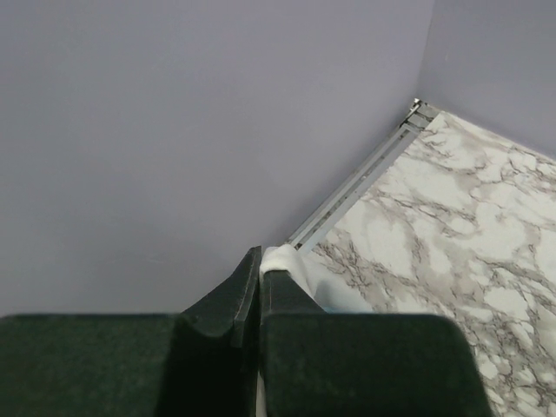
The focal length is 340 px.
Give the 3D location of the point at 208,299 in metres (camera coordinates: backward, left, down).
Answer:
(-0.090, 0.019, 0.023)

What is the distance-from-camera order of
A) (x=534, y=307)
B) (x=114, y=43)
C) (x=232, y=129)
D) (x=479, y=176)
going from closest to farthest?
(x=114, y=43), (x=232, y=129), (x=534, y=307), (x=479, y=176)

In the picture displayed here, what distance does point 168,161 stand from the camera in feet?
1.03

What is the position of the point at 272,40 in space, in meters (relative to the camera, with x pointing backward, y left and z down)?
(-0.321, 0.008, -0.164)

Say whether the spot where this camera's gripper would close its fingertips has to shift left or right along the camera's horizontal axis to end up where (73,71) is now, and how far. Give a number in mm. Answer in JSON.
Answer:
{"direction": "left", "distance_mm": 125}

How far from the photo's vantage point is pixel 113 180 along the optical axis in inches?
11.05

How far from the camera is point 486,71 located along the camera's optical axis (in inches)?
21.23

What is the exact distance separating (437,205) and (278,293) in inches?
20.98

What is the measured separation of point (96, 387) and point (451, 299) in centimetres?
54.2

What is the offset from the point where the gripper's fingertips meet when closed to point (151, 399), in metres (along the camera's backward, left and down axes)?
(0.119, 0.005, -0.002)

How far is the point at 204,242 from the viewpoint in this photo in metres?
0.43

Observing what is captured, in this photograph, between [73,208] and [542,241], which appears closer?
[73,208]

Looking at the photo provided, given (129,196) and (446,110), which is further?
(446,110)

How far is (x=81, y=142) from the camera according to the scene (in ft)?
0.80

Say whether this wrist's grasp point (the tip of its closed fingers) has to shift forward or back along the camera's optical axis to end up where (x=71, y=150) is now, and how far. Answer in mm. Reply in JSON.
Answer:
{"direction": "forward", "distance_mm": 92}

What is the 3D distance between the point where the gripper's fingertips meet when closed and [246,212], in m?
0.32

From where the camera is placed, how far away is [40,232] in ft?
0.85

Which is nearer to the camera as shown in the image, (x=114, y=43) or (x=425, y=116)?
(x=114, y=43)

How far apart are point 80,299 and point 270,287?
12.20 inches

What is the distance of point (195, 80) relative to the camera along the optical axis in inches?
11.18

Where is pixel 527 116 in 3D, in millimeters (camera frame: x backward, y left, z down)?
(-545, -400, -155)

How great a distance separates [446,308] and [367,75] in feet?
1.17

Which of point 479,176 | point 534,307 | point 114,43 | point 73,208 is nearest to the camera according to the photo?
point 114,43

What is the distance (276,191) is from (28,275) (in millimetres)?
304

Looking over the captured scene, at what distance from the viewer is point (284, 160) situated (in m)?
0.46

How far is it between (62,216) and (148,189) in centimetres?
7.3

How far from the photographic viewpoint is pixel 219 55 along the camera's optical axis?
287mm
